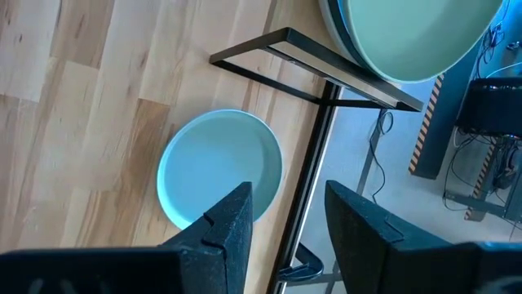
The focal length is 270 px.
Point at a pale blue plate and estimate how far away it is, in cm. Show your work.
Pixel: (222, 153)
Endpoints: (158, 175), (282, 159)
Apparent span = √((282 - 158)² + (175 - 159)²) = 125 px
Physical span ≈ 18.3 cm
Depth = focal length · physical span / apparent span = 270 · 18.3 / 125 = 39.5 cm
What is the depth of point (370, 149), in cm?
190.3
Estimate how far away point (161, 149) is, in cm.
34.0
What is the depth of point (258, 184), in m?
0.425
